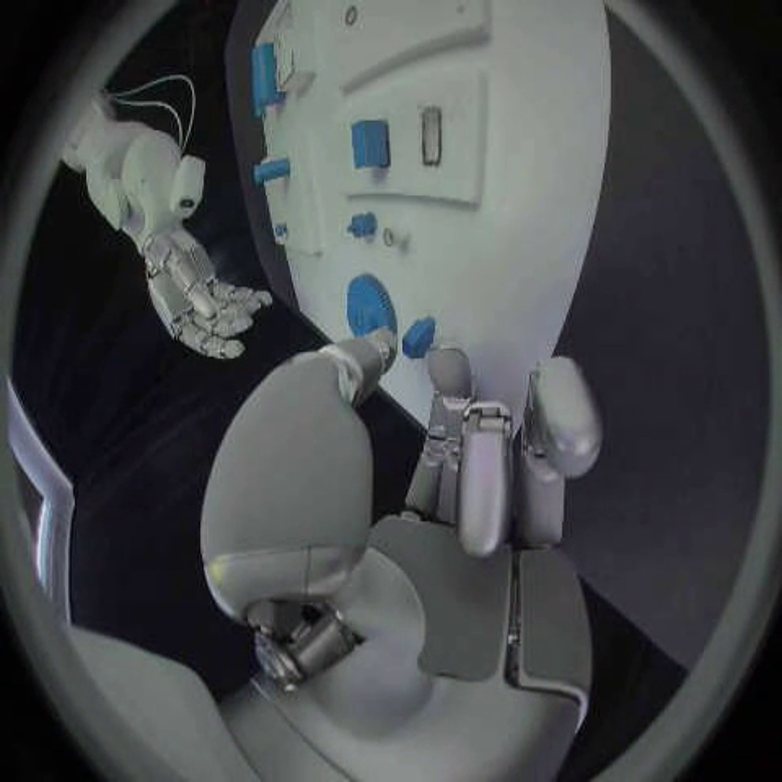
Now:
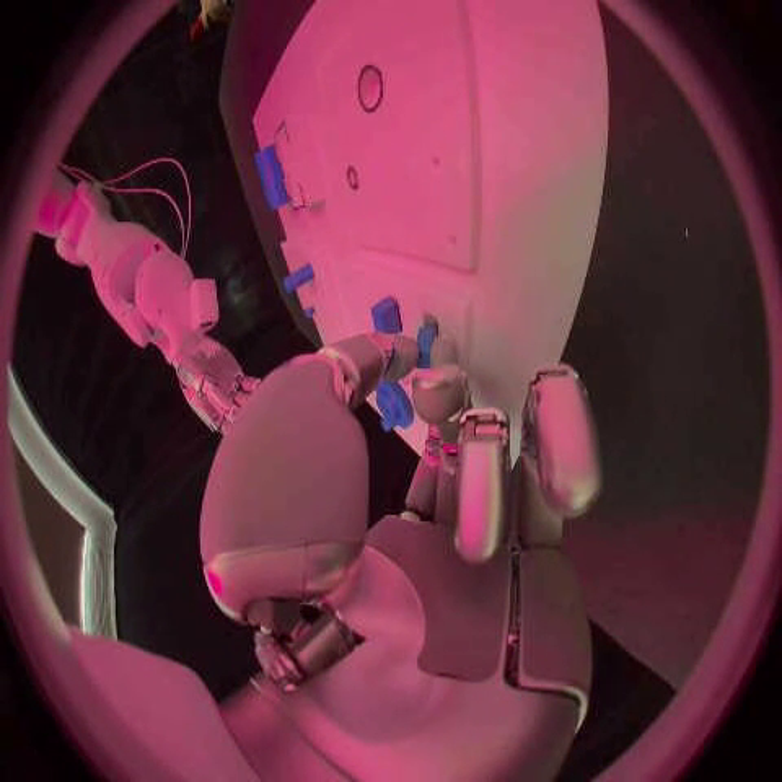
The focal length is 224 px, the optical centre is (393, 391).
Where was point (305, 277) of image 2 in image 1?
[279, 171]
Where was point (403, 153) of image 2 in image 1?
out of view
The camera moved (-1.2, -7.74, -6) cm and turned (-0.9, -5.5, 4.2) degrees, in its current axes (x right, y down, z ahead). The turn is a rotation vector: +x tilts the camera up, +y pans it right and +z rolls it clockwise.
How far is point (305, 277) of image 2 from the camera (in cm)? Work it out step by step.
Match in image 1: (279, 171)
Lens distortion: too large to triangulate
Estimated depth ≈ 23.7 cm
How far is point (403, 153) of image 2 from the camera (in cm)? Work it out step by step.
Match in image 1: out of view, so can't triangulate
Estimated depth ≈ 8.7 cm
